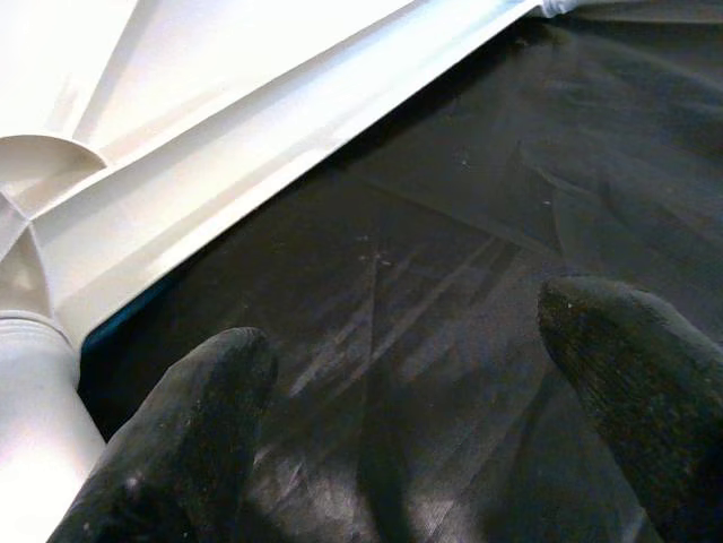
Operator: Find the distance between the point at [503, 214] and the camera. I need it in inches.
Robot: 9.7 inches
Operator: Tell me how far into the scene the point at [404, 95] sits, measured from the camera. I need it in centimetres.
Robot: 29.0 centimetres
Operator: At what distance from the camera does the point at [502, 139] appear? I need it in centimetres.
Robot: 29.3 centimetres
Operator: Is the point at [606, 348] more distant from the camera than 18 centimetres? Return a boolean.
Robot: false
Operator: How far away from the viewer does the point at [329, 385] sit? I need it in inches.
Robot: 7.5 inches
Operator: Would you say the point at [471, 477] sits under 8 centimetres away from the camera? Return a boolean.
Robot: false
